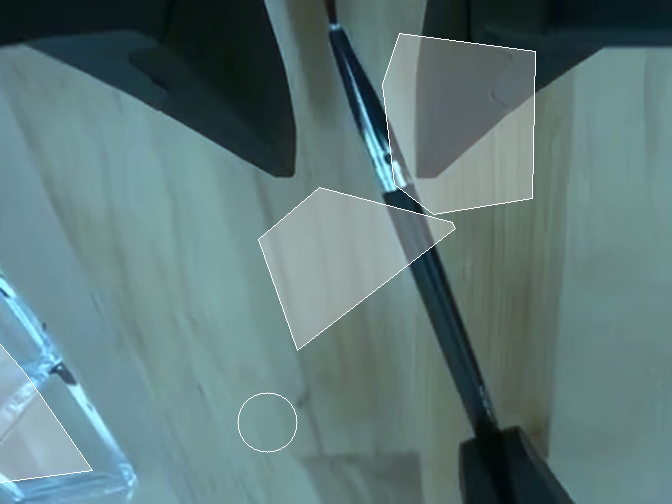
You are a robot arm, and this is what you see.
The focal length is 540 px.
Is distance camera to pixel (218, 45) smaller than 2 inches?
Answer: No
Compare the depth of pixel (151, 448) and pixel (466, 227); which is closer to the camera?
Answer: Pixel (466, 227)
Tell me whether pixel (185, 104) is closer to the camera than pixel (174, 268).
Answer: Yes
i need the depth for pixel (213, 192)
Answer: Roughly 5.4 inches
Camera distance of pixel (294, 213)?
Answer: Roughly 5.4 inches
